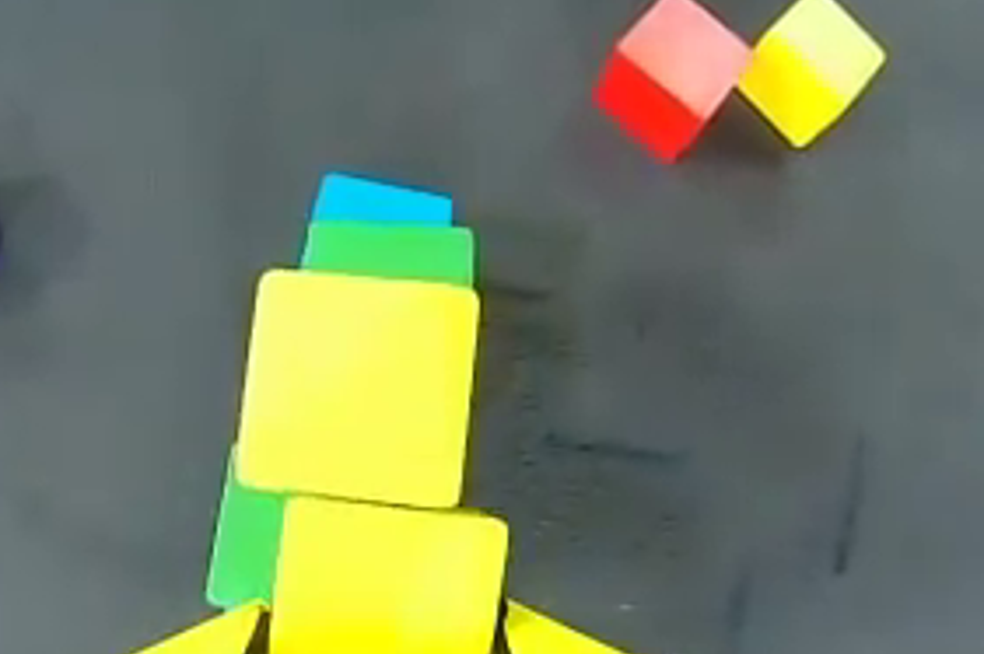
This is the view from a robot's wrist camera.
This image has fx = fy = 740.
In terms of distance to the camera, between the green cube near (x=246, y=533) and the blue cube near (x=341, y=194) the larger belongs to the blue cube.
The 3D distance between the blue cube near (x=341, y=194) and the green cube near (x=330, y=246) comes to 3.9cm.
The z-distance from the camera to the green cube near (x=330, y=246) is 12.7cm.
